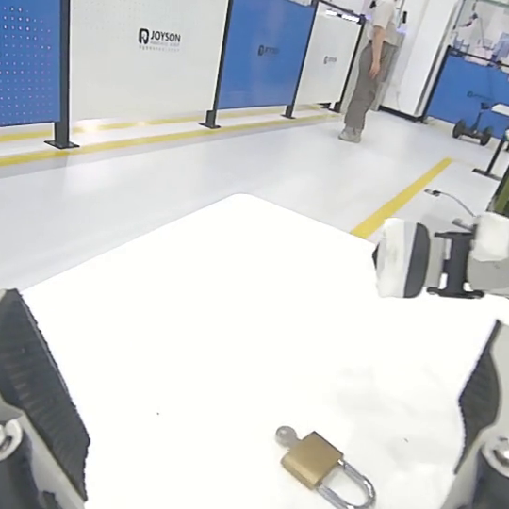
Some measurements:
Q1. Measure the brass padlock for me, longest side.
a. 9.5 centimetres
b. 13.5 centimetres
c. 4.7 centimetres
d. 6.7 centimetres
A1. a

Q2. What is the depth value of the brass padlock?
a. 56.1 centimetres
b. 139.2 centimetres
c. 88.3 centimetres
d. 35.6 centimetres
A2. d

